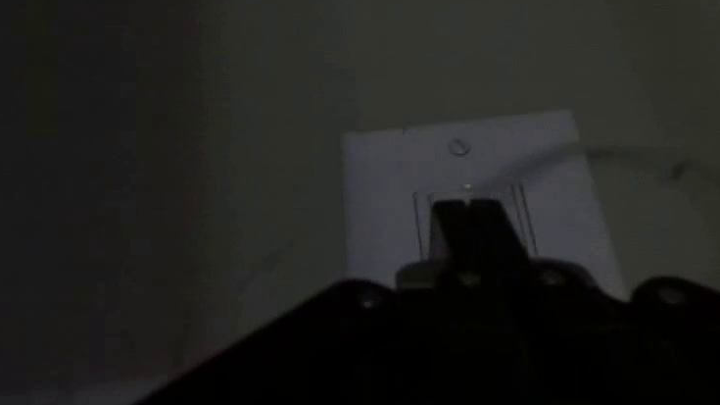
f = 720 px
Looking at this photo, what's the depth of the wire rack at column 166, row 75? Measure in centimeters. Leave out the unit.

No wire rack in view

So how far away from us is the light switch at column 390, row 198 in this picture? Measure in centimeters. Leave out the unit.

23.5

